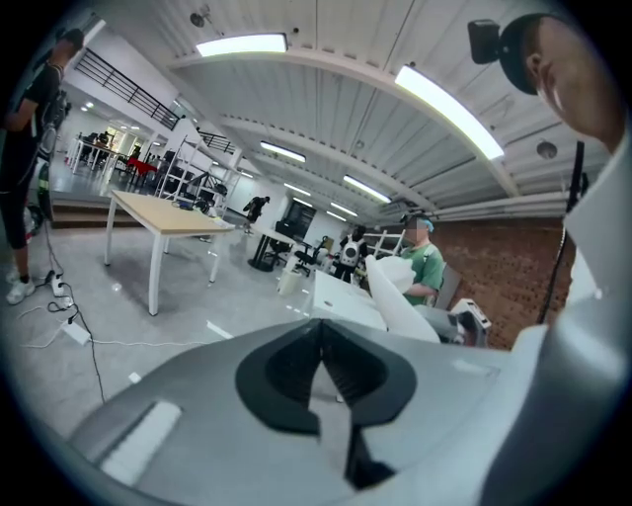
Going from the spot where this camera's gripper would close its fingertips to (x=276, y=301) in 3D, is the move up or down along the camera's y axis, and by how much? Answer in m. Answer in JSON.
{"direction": "down", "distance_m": 0.660}

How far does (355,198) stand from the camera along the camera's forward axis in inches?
180.10

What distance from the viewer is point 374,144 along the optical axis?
2014 mm

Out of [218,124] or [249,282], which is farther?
[218,124]

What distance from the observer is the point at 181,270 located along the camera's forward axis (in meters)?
1.403

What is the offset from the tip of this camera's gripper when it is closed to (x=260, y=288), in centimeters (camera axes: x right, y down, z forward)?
(-82.3, 52.0, 190.5)

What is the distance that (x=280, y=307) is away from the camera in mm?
1788

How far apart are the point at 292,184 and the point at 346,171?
2.146m

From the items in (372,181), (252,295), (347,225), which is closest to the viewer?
(252,295)

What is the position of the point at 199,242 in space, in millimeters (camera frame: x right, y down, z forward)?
(-2195, -101, 2372)

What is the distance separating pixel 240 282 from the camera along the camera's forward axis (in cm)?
189.5

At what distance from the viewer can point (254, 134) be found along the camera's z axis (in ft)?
10.138

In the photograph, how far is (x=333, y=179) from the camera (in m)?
4.230

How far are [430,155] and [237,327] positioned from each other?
3.096 m

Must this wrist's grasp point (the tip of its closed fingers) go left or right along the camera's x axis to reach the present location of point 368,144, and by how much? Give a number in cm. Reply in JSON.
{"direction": "right", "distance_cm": 83.4}

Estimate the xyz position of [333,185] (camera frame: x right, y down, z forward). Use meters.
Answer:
(0.501, -1.964, 4.439)

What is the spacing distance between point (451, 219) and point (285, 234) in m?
3.328

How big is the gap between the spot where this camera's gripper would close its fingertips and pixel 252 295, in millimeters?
1897

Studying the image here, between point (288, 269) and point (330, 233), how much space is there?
3391 mm

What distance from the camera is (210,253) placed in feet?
7.288

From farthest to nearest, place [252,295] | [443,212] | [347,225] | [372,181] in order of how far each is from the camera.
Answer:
[347,225] > [372,181] > [443,212] > [252,295]

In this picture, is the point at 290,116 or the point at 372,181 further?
the point at 372,181

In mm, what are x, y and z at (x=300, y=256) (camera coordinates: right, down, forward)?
(-399, 203, 3561)

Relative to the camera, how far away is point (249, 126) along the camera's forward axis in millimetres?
2534

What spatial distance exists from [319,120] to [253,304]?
281.8 centimetres

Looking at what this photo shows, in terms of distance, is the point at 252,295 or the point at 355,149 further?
the point at 355,149

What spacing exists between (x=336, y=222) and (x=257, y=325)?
4.428 metres
